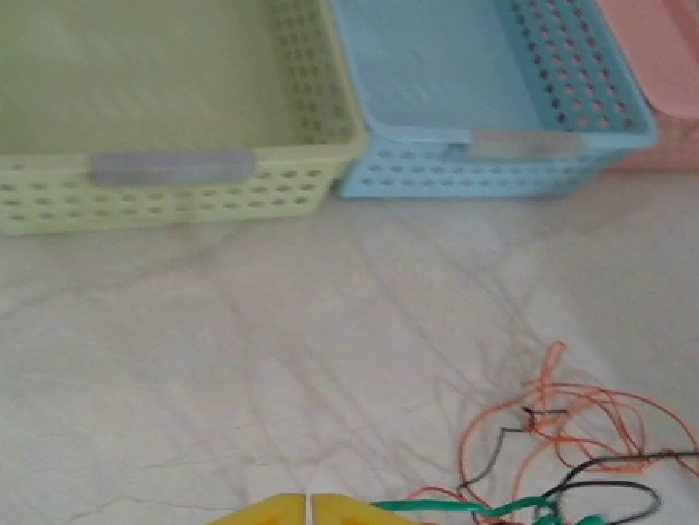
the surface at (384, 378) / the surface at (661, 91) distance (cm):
40.4
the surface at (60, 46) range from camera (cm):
39.6
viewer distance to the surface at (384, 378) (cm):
35.9
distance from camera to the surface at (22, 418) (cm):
28.7
